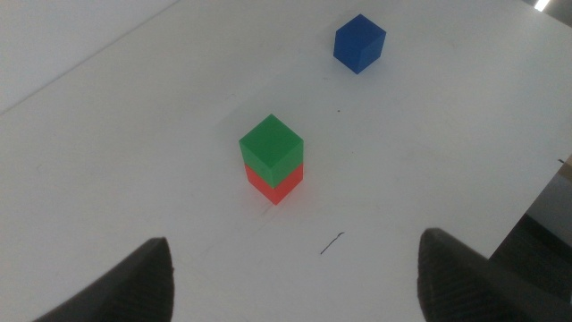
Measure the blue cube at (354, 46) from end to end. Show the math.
Physical size ~ 6.9 cm
Edges: (343, 62), (373, 23)
Apparent size = sqrt((373 - 343)**2 + (62 - 23)**2) = 49 px
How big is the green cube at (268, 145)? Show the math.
Physical size ~ 6.5 cm
Edges: (252, 129), (292, 170)
Apparent size = sqrt((292 - 252)**2 + (170 - 129)**2) = 57 px
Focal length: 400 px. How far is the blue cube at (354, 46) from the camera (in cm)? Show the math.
Distance from the camera = focal length * physical size / apparent size = 400 * 6.9 / 49 = 56.3 cm
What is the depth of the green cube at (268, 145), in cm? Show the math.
Distance from the camera = focal length * physical size / apparent size = 400 * 6.5 / 57 = 45.6 cm
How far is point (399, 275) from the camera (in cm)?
46.2
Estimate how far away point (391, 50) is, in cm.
63.5
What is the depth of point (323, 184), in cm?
52.4
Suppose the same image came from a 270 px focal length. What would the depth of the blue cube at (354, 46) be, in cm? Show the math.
Distance from the camera = focal length * physical size / apparent size = 270 * 6.9 / 49 = 38.0 cm
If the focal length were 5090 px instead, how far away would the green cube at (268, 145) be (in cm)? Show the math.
Distance from the camera = focal length * physical size / apparent size = 5090 * 6.5 / 57 = 580.4 cm
